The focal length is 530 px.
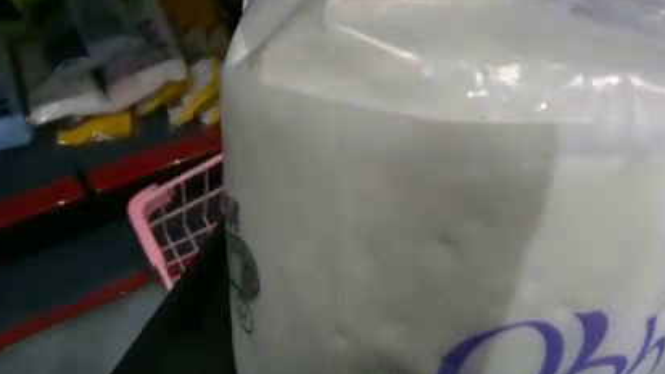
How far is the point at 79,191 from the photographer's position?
2.650 feet

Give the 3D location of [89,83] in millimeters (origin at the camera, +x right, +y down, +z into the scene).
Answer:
(-349, -149, 805)

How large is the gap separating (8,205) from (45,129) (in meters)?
0.117

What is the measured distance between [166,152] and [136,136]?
0.049m

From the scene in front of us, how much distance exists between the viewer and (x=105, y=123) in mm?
814

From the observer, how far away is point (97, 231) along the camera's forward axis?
46.31 inches

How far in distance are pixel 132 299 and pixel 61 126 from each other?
505mm

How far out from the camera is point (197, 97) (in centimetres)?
81.8

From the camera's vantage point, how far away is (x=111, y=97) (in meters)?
0.798

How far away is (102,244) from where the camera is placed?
117.1 cm

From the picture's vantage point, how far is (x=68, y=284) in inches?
45.15

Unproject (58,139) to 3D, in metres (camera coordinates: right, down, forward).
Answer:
(-0.390, -0.067, 0.803)

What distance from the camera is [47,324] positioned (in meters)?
1.143

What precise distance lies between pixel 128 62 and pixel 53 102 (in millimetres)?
115

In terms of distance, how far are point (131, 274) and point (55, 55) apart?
53.2cm

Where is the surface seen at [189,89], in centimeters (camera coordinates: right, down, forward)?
(-21.1, -14.3, 81.6)

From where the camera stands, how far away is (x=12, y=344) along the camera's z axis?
1136 millimetres

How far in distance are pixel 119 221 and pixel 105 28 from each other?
510 millimetres
